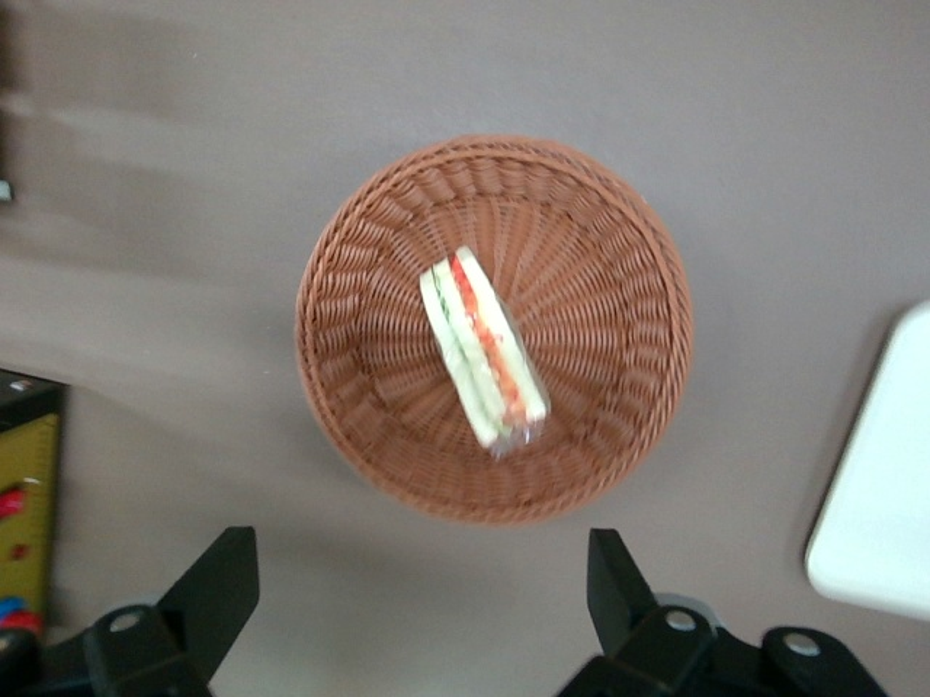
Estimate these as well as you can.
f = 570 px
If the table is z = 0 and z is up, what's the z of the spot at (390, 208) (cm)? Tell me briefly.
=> Relative to the table, the height of the spot at (390, 208) is 3.7 cm.
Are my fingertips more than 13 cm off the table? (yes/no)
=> yes
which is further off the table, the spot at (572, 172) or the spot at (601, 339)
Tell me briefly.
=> Of the spot at (572, 172) and the spot at (601, 339), the spot at (572, 172) is higher.
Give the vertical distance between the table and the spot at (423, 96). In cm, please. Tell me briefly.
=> Measured up from the table, the spot at (423, 96) is at 0.0 cm.
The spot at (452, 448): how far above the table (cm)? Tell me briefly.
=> Relative to the table, the height of the spot at (452, 448) is 1.5 cm.
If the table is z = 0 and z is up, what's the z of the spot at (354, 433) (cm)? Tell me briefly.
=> Relative to the table, the height of the spot at (354, 433) is 4.7 cm.
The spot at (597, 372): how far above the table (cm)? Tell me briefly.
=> Measured up from the table, the spot at (597, 372) is at 1.6 cm.
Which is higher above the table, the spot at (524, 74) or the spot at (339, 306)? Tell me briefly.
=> The one that's higher is the spot at (339, 306).
